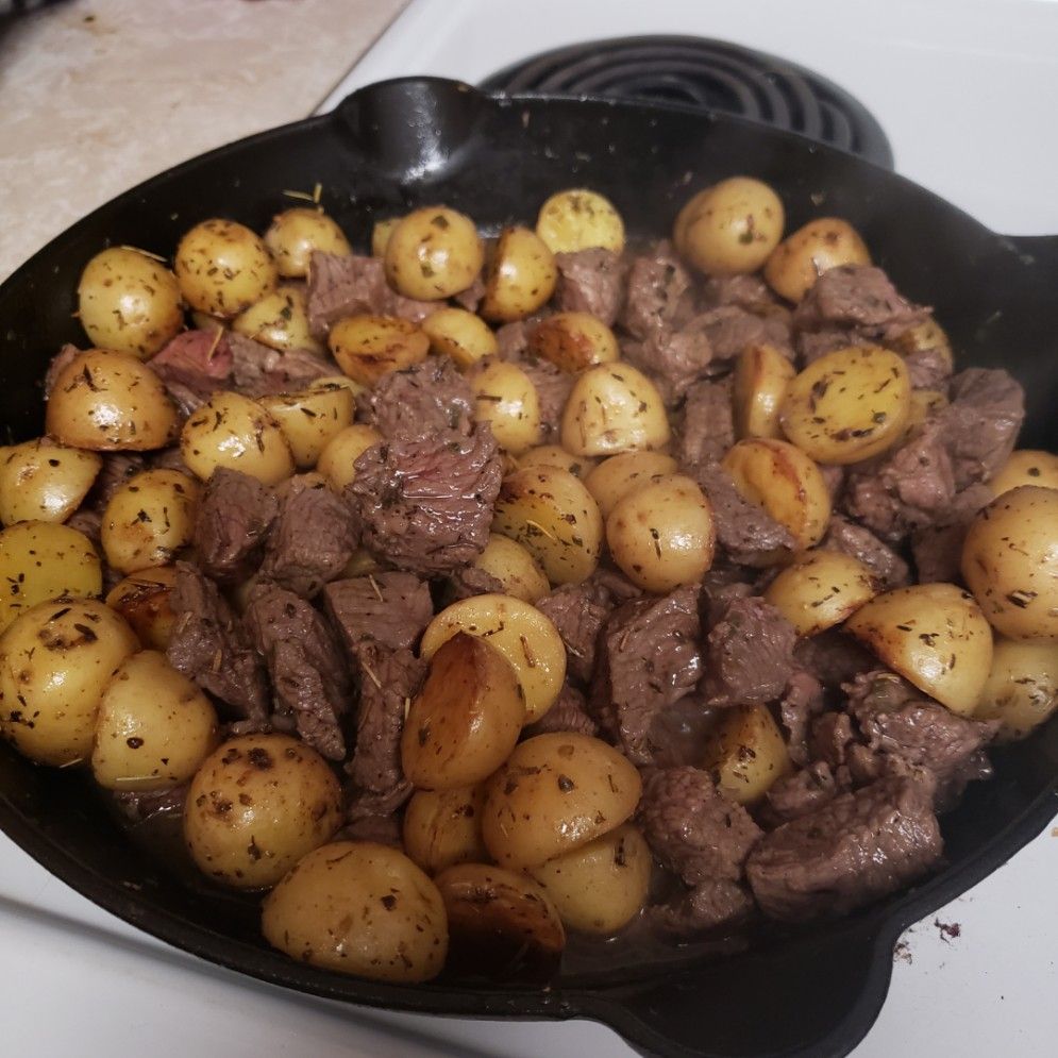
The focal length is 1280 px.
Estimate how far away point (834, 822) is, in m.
0.311
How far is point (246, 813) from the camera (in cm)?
30.5
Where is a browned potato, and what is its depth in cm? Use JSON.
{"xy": [463, 716], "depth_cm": 29.9}
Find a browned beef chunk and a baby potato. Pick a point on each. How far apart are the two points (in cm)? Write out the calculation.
Browned beef chunk: pixel (846, 852), depth ~ 30.0 cm
Baby potato: pixel (358, 913), depth ~ 28.0 cm
Gap across the image ~ 11.2 cm
Depth gap = 30.0 - 28.0 = 2.0 cm
Straight-line distance = sqrt(gap across the image**2 + depth gap**2) = sqrt(11.2**2 + 2.0**2) = 11.4 cm
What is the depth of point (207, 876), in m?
0.314
